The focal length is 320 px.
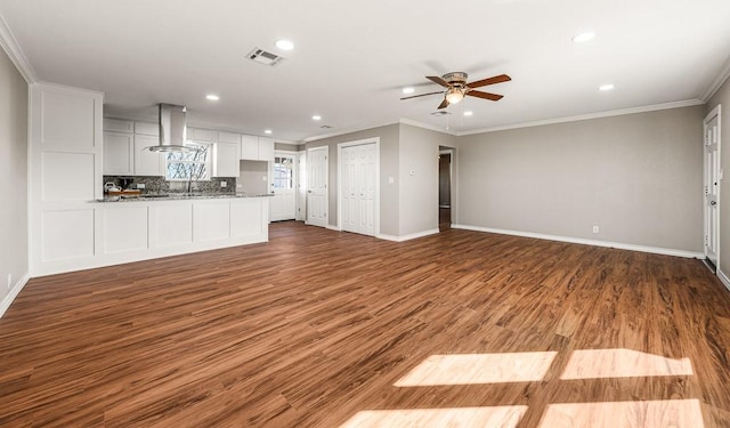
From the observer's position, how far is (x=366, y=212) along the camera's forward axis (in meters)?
7.00

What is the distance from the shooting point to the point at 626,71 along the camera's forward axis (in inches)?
143

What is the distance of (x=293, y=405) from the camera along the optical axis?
1.62 metres

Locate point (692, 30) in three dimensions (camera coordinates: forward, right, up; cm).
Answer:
(266, 277, 155)

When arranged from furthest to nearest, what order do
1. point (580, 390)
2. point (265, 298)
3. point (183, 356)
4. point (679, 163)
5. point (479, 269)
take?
point (679, 163), point (479, 269), point (265, 298), point (183, 356), point (580, 390)

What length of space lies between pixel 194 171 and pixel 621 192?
8631mm

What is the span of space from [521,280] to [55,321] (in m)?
4.60

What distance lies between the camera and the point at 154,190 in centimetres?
681

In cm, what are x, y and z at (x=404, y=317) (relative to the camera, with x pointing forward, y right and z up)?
(271, 34, -89)

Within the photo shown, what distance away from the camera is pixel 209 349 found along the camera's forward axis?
2.18 meters

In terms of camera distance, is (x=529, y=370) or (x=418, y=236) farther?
(x=418, y=236)

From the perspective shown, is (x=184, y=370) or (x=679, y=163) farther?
(x=679, y=163)

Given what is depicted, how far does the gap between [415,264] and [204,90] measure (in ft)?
12.5

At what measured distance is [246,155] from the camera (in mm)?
7844

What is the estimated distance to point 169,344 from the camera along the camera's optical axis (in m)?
2.26

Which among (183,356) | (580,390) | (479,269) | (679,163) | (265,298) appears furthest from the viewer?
(679,163)

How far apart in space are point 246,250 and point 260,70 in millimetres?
3025

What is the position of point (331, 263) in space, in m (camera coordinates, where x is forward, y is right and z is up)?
(4.58, -0.49, -0.71)

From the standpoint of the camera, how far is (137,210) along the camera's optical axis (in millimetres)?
4648

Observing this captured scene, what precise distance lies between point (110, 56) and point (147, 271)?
8.35 ft

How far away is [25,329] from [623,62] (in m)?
6.04

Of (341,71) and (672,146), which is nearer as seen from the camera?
(341,71)

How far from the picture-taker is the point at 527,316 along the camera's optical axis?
2.75 meters
